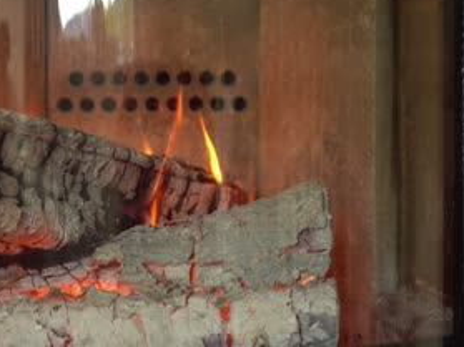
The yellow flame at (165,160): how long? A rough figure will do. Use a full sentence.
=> The longest visible dimension of the yellow flame at (165,160) is 93 millimetres.
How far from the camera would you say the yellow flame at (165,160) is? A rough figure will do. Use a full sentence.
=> The camera depth at the yellow flame at (165,160) is 904 millimetres.
